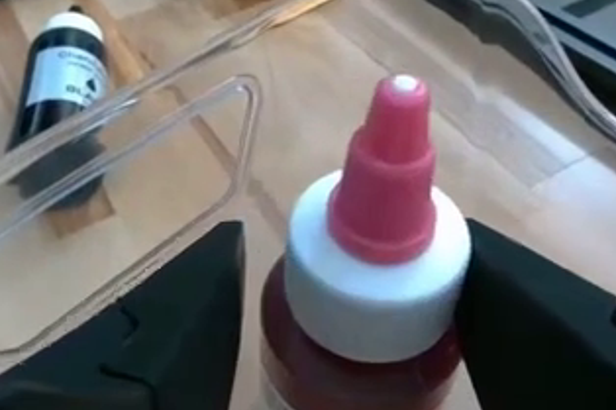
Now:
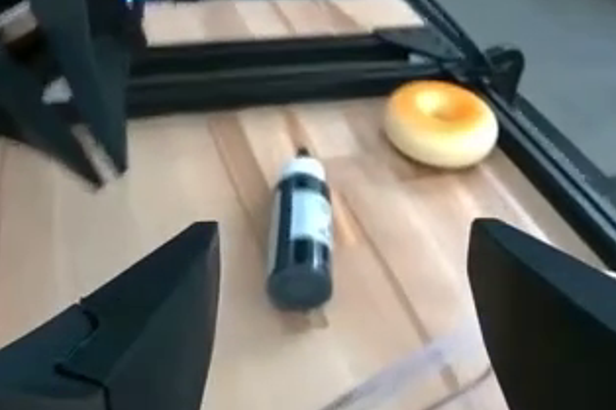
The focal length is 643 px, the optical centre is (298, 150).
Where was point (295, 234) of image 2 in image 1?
[33, 98]
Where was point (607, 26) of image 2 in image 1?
out of view
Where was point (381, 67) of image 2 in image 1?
out of view
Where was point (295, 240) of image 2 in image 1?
[34, 109]
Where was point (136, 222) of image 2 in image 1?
out of view
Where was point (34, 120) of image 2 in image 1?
moved
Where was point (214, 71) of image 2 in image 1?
out of view
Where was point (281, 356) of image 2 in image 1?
[46, 269]
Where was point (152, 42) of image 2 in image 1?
out of view
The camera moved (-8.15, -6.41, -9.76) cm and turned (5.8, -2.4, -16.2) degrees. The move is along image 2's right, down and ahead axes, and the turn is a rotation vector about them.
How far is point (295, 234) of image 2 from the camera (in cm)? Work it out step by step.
In image 1: (33, 98)
Lens distortion: small
With the camera's turn undone = (33, 98) rotated by (-5.8, 2.4, 16.2) degrees = (81, 96)
Shift in x = 81 - 295 = -214 px
Pixels from centre = 81 - 298 = -217 px
Depth = (focal length * move right - pixels from centre * move ahead) / shift = (643 * (-8.15) - (-217) * (-9.76)) / (-214) = (-5240.45 - 2117.92) / (-214) = -7358.37 / (-214) = 34.4 cm
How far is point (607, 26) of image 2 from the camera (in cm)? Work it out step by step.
In image 1: out of view, so can't triangulate
Estimated depth: about 289.6 cm
